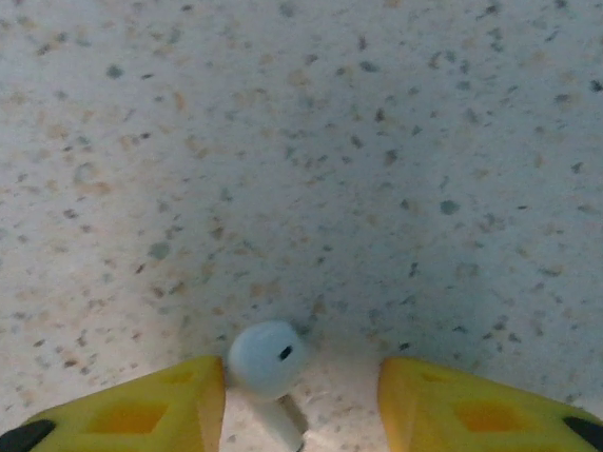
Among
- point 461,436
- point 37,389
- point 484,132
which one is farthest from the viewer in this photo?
point 37,389

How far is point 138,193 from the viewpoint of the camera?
90 mm

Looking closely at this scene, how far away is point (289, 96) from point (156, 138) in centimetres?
3.0

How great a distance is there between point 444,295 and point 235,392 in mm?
53

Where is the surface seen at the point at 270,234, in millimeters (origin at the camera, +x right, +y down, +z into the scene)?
(-7, 2, 88)

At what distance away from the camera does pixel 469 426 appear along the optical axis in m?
0.072

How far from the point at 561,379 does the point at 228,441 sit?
7.7 cm

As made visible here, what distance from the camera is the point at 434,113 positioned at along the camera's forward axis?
0.079 m

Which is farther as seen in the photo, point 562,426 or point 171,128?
point 171,128

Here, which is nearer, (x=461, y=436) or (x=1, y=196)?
(x=461, y=436)

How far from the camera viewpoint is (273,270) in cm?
9.0

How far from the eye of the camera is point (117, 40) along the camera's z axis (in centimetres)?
8.4

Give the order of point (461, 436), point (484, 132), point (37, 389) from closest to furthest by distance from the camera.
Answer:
point (461, 436), point (484, 132), point (37, 389)

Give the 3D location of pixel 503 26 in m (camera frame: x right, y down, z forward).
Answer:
(0.037, -0.036, 0.075)

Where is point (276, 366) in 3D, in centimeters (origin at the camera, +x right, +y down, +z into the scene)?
(-0.5, 2.9, 8.6)

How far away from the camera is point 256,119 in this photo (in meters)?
0.084

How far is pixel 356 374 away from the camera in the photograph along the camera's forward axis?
0.304ft

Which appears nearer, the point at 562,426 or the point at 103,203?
the point at 562,426

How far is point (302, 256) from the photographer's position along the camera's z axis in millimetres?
88

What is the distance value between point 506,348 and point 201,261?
68 mm

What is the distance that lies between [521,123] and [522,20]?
0.060 ft

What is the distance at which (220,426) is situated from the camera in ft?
0.289
